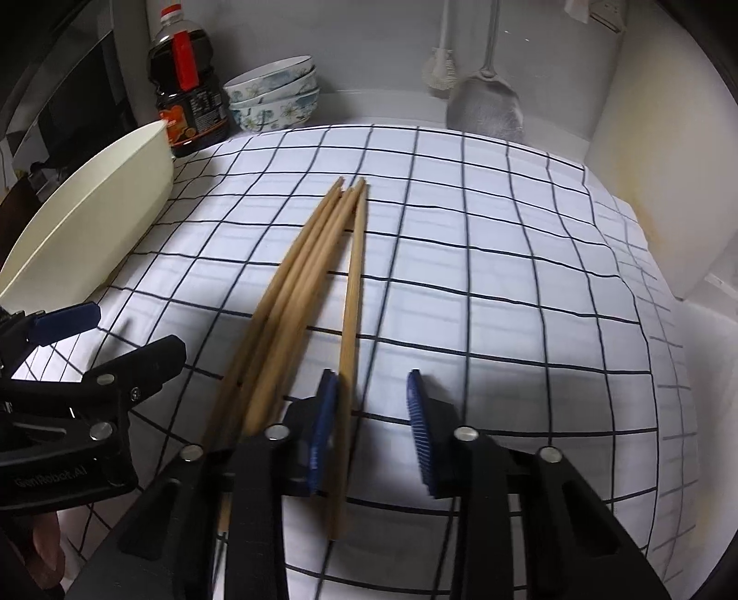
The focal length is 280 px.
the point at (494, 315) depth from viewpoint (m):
0.152
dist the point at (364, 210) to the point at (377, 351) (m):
0.112
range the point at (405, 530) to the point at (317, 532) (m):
0.037
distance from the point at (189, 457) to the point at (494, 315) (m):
0.157
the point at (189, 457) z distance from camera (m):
0.062
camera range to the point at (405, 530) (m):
0.093
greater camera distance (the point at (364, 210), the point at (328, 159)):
point at (328, 159)
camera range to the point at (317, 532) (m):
0.092
